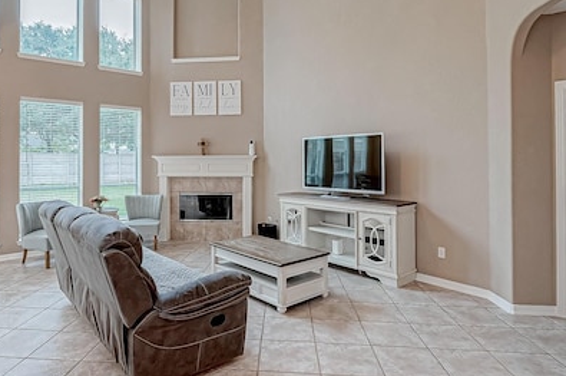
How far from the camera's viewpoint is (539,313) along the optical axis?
3795 millimetres

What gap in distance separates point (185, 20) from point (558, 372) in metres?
6.58

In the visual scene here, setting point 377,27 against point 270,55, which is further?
point 270,55

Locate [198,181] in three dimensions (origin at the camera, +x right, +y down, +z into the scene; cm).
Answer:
(-149, -13, 647)

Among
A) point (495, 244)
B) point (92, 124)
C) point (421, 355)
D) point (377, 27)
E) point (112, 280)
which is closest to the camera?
point (112, 280)

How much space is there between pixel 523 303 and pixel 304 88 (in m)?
3.74

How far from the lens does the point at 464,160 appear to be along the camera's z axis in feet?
13.8

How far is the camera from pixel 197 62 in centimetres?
638

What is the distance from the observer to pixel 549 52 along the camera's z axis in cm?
370

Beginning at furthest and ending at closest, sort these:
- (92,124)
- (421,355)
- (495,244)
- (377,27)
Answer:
(92,124) → (377,27) → (495,244) → (421,355)

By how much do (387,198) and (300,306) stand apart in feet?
6.07

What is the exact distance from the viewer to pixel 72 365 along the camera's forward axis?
8.51 ft

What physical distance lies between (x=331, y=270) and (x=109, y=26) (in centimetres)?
528

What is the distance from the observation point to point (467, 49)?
4070 millimetres

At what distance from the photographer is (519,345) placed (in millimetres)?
3192

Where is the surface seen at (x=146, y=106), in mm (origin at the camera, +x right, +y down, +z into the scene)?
(-2431, -1445, 6422)

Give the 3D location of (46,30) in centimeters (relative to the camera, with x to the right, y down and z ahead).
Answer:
(-362, -240, 529)

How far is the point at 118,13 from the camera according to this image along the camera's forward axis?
6.12 meters

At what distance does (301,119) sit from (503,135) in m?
2.80

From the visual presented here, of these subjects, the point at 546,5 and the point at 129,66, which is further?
the point at 129,66

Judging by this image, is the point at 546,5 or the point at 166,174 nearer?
the point at 546,5

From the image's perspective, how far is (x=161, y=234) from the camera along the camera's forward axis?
6.38 m

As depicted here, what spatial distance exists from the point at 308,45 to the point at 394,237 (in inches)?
123
